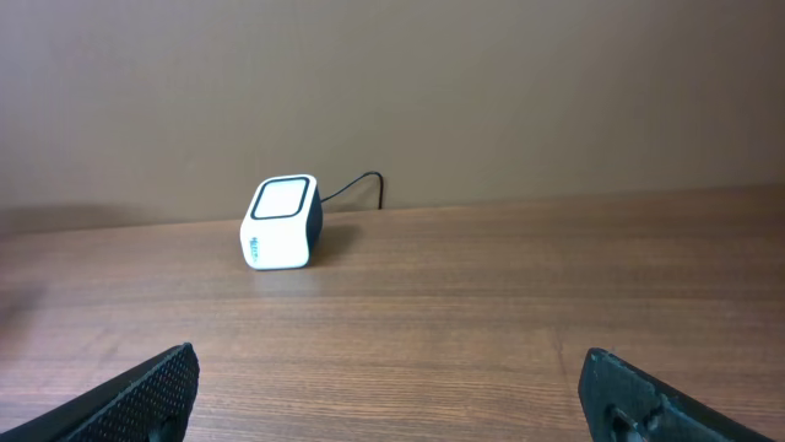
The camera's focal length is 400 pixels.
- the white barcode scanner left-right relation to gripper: left
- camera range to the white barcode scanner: 50.0 cm
